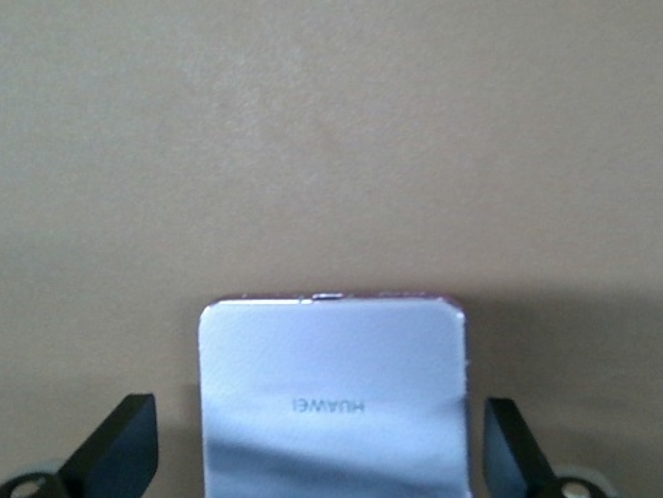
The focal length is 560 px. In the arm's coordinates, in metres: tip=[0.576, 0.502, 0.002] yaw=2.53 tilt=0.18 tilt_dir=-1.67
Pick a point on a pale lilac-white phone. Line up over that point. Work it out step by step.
Pale lilac-white phone: at (330, 423)
Where the gripper would land: (325, 411)
Gap right in the picture ≈ 0.003 m
Gap up in the picture ≈ 0.001 m
Picture right, in the arm's axes = (cos(yaw), sin(yaw)) = (cos(2.53), sin(2.53)) = (-0.819, 0.574)
Picture up, in the arm's axes = (-sin(yaw), cos(yaw)) = (-0.574, -0.819)
Move = gap right · picture right + gap up · picture up = 0.003 · (-0.819, 0.574) + 0.001 · (-0.574, -0.819) = (-0.003, 0.001) m
New position = tip + move = (0.576, 0.502) + (-0.003, 0.001) = (0.573, 0.503) m
Length of the move = √((-0.003)² + 0.001²) = 0.003 m
Lined up before the move (within 0.02 m)? 0.003 < 0.02, so yes
